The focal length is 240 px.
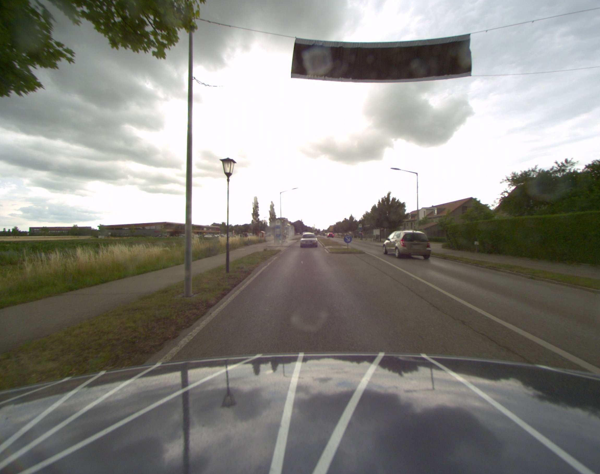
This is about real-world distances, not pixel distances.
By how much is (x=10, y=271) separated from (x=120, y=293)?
10.1 meters

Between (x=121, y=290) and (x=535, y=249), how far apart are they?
56.1 ft

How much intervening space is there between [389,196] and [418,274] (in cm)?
2676

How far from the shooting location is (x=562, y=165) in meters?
16.2

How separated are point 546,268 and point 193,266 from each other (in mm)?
15973

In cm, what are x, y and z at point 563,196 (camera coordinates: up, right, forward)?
(252, 1649, 1473)

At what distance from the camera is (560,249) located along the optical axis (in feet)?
32.7

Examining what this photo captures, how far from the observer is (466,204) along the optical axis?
57674mm

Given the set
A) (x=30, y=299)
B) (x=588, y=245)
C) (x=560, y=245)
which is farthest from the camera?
(x=560, y=245)

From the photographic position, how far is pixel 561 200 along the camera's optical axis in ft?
48.3

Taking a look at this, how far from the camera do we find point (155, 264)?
11599 mm

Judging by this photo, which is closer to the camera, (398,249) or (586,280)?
(586,280)

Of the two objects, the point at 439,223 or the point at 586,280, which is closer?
the point at 586,280

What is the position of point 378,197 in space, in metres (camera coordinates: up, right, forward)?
(5.63, 11.29, 34.05)

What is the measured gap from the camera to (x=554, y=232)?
9979mm

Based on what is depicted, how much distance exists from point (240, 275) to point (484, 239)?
1450 cm

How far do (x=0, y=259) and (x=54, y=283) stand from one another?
43.1 ft

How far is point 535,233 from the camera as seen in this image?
10.8 meters

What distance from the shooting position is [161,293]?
6837 mm

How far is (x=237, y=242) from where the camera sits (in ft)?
83.3

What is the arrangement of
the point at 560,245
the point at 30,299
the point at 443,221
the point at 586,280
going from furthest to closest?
1. the point at 443,221
2. the point at 560,245
3. the point at 586,280
4. the point at 30,299

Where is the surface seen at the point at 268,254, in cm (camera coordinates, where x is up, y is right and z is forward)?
(-128, -232, 1763)

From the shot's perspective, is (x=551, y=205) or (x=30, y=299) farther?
(x=551, y=205)
